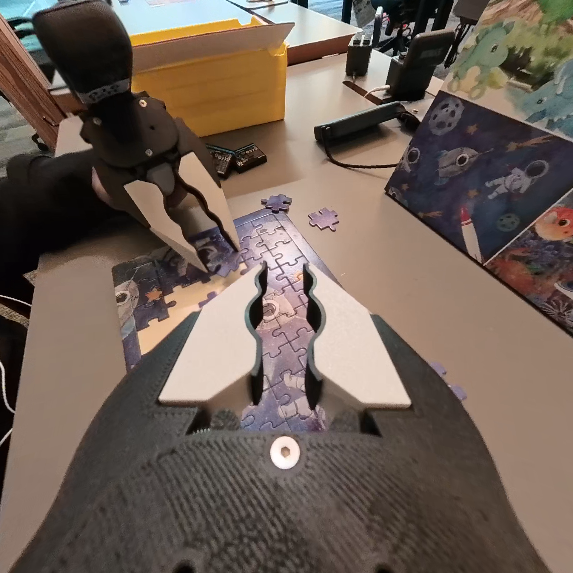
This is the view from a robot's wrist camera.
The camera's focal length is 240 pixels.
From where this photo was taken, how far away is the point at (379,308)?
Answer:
About 23.2 centimetres
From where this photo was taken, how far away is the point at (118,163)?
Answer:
About 20.4 centimetres
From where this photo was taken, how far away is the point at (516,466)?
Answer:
About 16.3 centimetres
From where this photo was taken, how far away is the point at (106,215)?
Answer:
About 30.9 centimetres
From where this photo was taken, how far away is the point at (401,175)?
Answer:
About 29.5 centimetres
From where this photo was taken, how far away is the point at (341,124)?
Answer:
About 35.2 centimetres
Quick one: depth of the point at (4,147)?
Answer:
About 198.3 centimetres
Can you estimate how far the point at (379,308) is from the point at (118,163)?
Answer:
About 26.6 centimetres
